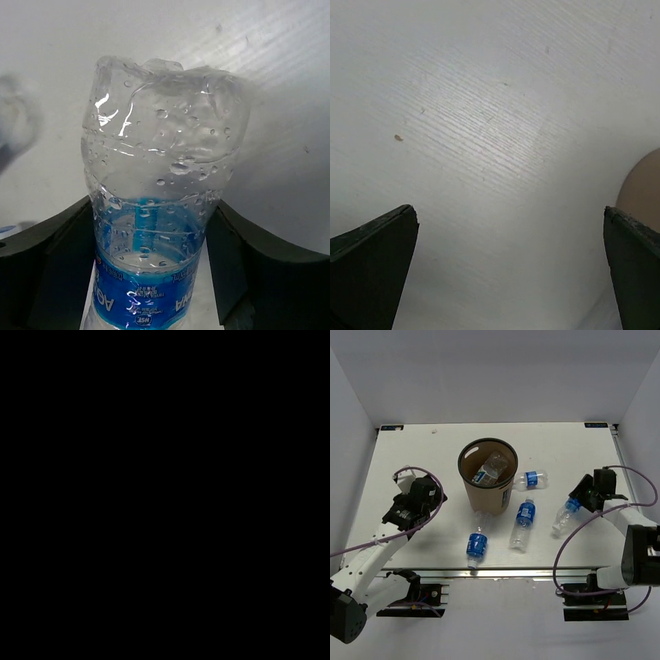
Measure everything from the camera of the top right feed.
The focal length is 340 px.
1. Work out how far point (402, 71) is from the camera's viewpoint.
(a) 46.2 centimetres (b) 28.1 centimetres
(b)
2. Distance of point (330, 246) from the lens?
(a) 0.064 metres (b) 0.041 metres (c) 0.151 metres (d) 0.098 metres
(d)
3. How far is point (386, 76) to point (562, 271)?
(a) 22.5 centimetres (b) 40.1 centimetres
(a)
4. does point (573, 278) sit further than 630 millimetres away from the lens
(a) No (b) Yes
(a)
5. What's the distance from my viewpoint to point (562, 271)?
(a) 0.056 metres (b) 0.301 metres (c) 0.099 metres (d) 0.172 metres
(b)
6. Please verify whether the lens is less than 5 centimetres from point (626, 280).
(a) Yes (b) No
(b)
